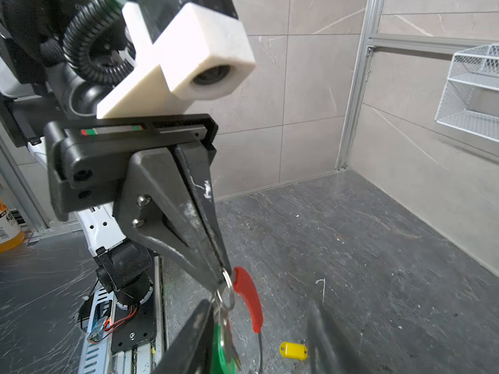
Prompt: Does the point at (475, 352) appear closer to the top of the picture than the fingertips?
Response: no

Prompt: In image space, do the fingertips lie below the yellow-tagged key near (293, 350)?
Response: no

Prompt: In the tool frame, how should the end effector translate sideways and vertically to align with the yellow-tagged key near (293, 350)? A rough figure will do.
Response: 6 centimeters to the right; 35 centimeters down

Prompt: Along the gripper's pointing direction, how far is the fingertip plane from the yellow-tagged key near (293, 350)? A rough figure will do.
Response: 17 centimeters

